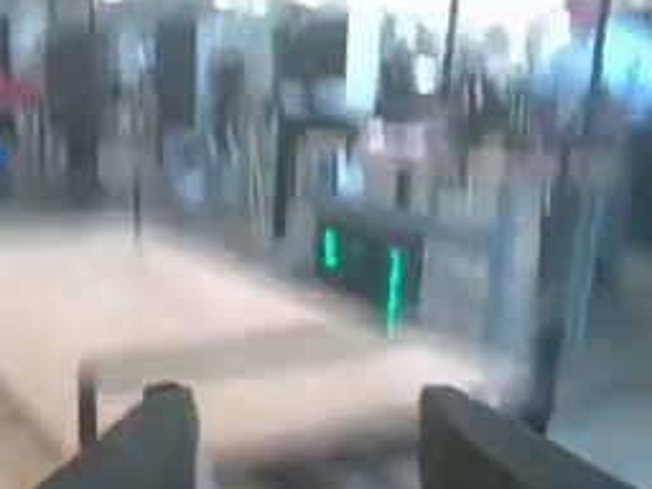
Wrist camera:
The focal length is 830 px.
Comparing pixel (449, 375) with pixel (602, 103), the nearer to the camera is pixel (449, 375).
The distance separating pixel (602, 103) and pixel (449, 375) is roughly 3.62 metres.
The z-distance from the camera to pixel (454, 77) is 3.70 metres.
